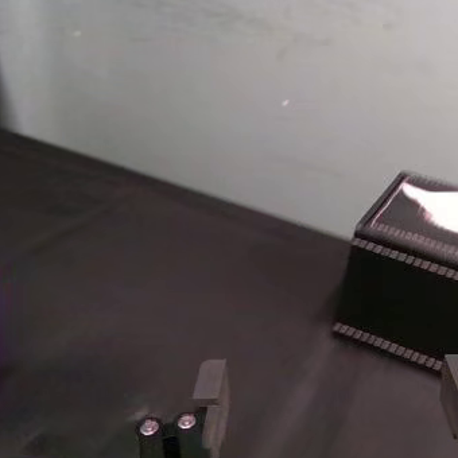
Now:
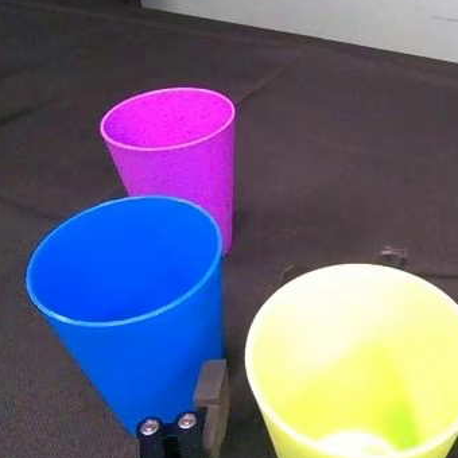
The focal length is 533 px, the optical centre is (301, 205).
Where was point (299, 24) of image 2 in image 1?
[154, 146]
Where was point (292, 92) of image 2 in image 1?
[106, 233]
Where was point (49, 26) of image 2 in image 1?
out of view
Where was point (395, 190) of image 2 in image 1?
[171, 347]
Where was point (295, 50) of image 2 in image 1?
[123, 187]
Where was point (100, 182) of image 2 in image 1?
out of view
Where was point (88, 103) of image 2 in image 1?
out of view
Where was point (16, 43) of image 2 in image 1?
out of view
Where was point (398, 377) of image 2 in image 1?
out of view
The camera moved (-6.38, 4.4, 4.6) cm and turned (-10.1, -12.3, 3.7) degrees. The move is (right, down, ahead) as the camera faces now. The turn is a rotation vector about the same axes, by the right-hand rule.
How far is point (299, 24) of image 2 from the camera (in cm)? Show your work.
Match in image 1: (154, 146)
Lens distortion: small
Corrected for the turn = (154, 146) rotated by (10.1, 12.3, -3.7) degrees = (263, 58)
Disparity in x = 263 - 299 = -36 px
Pixels from centre = 263 - 301 = -38 px
Depth = (focal length * move right - pixels from centre * move ahead) / disparity = (533 * (-6.38) - (-38) * 4.6) / (-36) = (-3400.54 - (-174.8)) / (-36) = -3225.74 / (-36) = 89.6 cm
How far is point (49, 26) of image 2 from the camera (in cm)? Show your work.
Match in image 1: out of view, so can't triangulate
Depth ~ 61.7 cm
